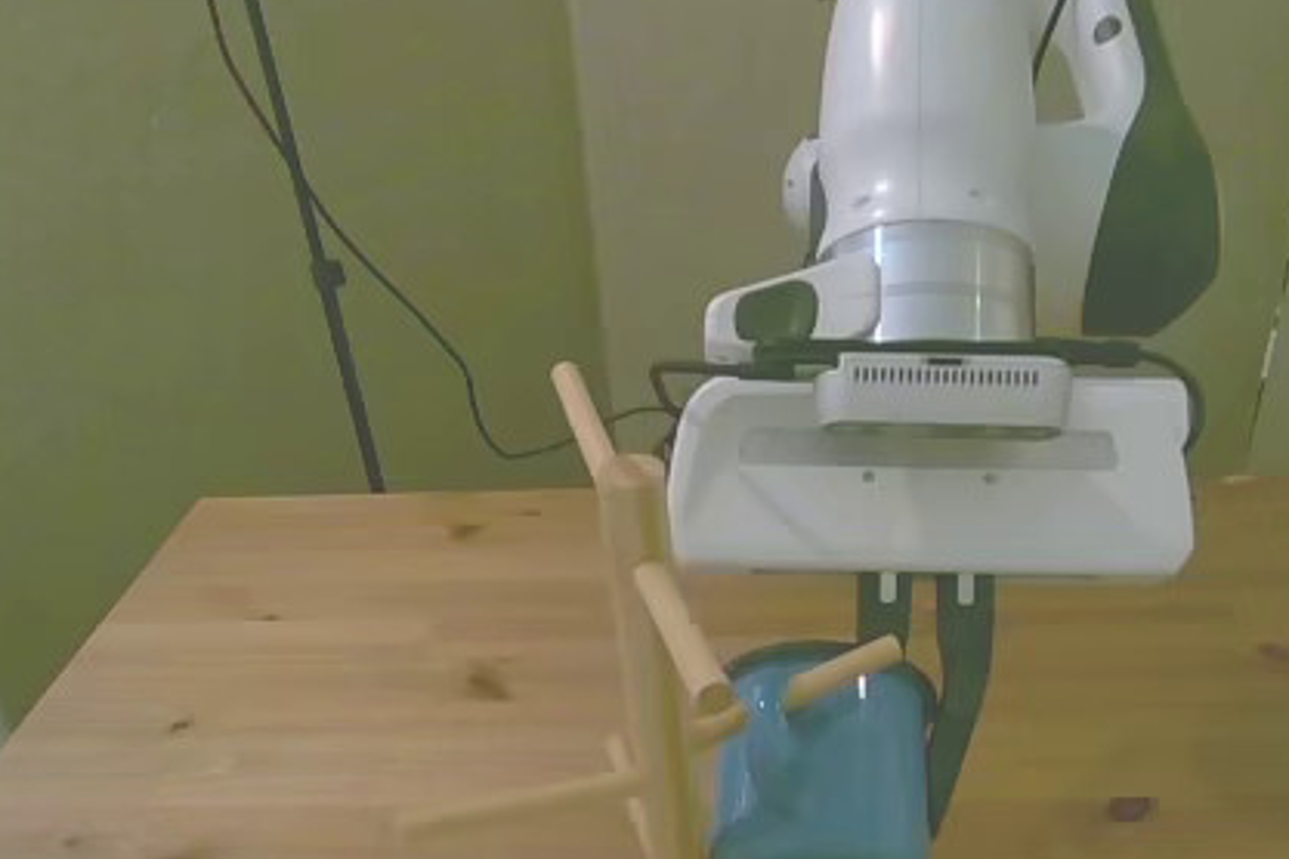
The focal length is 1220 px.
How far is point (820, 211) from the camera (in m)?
0.54
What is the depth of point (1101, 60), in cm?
57.6
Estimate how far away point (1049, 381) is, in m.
0.47
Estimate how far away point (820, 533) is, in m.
0.46
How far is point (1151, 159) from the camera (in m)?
0.52
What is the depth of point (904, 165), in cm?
45.9
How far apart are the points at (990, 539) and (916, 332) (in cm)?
8.2
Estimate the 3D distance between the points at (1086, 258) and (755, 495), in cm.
19.4
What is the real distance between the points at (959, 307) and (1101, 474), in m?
0.08
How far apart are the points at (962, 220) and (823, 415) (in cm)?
8.8
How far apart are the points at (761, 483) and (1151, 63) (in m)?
0.29
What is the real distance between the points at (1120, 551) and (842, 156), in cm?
18.7
